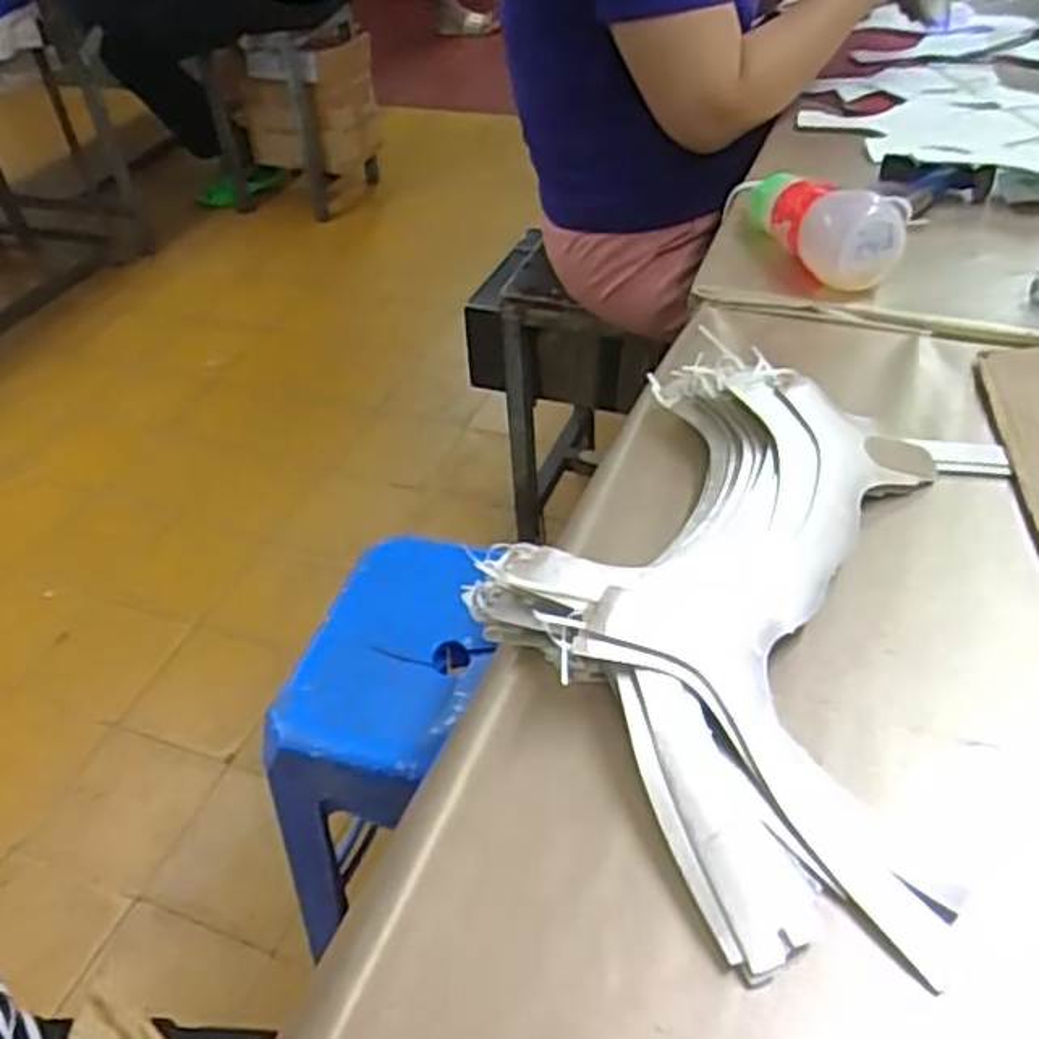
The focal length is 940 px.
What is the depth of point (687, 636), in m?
0.439
